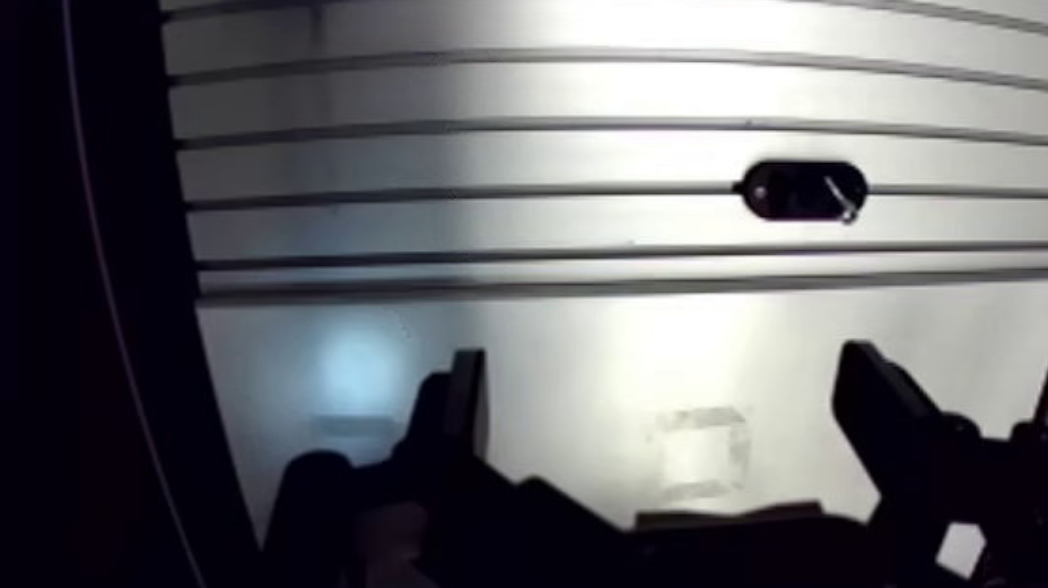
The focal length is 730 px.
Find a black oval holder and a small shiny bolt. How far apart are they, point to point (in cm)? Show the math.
Black oval holder: pixel (803, 191), depth ≈ 52.2 cm
Small shiny bolt: pixel (842, 203), depth ≈ 51.5 cm
Gap across the image ≈ 3.2 cm
Depth gap = 52.2 − 51.5 = 0.7 cm
Total distance = √(gap across the image² + depth gap²) = √(3.2² + 0.7²) = 3.3 cm
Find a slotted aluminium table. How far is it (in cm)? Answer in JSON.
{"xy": [553, 95], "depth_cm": 50.4}
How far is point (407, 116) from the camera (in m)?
0.51
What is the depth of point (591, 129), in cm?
51.6
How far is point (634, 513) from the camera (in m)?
0.64
